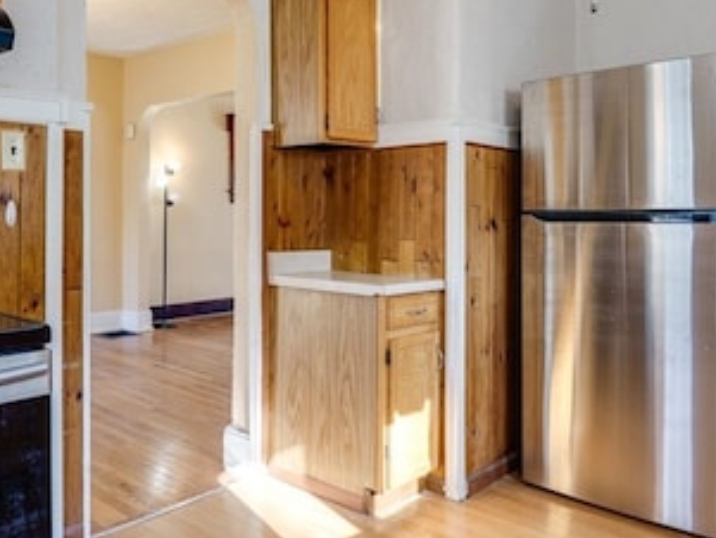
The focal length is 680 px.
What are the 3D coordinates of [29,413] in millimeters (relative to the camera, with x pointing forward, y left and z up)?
(1386, 710, -312)

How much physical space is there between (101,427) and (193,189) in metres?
4.14

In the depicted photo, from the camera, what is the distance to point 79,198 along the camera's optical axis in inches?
86.6

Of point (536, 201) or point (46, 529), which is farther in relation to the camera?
point (536, 201)

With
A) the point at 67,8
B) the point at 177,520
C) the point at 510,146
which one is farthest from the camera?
the point at 510,146

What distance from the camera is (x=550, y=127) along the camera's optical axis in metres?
2.91

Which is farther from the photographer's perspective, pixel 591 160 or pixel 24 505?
pixel 591 160

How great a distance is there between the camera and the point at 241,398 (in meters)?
3.18

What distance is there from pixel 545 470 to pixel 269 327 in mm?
1271

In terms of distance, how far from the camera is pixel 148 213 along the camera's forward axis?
6.43m

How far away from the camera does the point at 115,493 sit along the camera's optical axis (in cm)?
273

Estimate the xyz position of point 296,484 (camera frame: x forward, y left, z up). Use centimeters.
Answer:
(299, 29, -91)

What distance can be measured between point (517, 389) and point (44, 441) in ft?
7.83

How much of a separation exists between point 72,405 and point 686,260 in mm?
2208

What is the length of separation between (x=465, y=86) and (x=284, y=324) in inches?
49.5

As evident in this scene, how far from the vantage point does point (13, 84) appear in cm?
188

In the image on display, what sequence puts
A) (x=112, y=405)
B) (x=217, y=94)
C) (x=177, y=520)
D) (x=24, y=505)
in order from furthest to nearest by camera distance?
(x=217, y=94)
(x=112, y=405)
(x=177, y=520)
(x=24, y=505)

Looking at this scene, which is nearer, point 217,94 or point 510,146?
point 510,146

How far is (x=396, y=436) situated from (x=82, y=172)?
1548mm

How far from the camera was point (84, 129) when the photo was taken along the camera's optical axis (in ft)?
7.12

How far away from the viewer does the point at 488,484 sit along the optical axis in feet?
10.3

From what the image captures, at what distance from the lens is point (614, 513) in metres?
2.91

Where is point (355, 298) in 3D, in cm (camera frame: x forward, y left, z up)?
(271, 3, -11)
